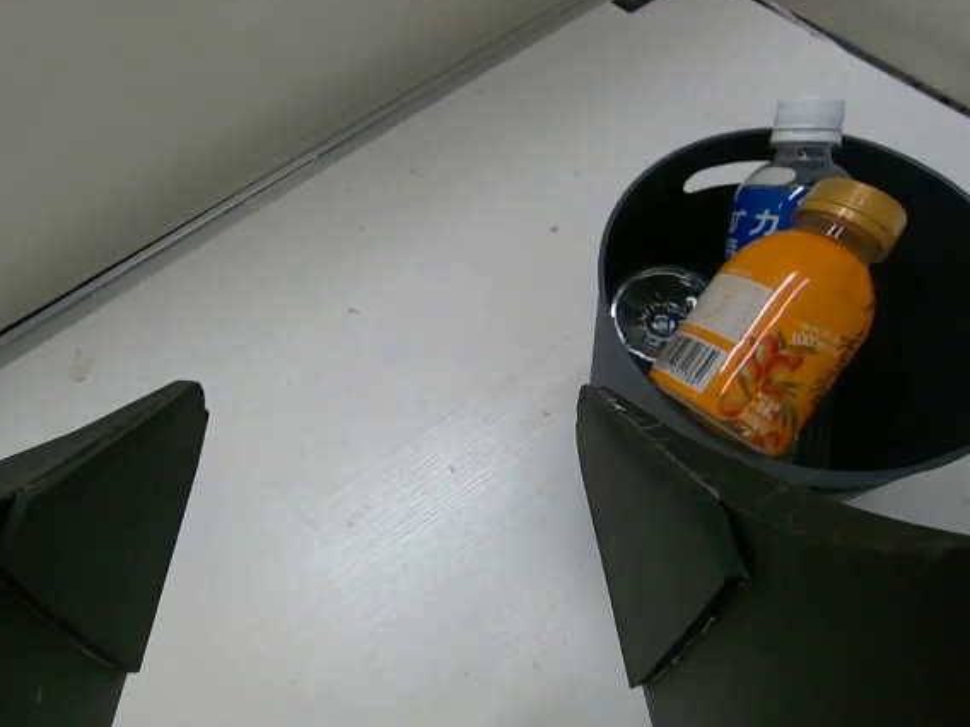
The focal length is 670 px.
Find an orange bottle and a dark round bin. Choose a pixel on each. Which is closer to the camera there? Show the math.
Orange bottle: at (783, 318), depth ~ 26.8 cm
Dark round bin: at (899, 418), depth ~ 35.2 cm
Compare the depths: 26.8 < 35.2
Closer to the camera: orange bottle
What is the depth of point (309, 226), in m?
0.678
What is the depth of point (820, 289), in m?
0.269
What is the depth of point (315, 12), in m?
0.633
